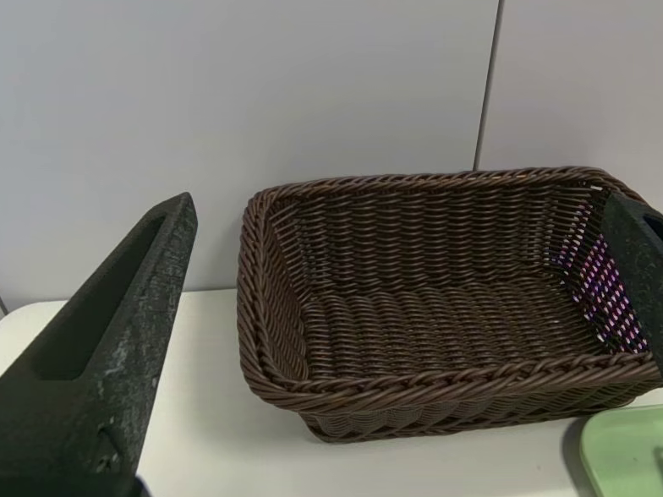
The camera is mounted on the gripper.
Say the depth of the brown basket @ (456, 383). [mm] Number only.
291
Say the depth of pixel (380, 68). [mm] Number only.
381
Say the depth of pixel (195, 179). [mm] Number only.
427
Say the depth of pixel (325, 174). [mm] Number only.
432
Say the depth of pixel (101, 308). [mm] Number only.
87
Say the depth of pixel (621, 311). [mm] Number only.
409
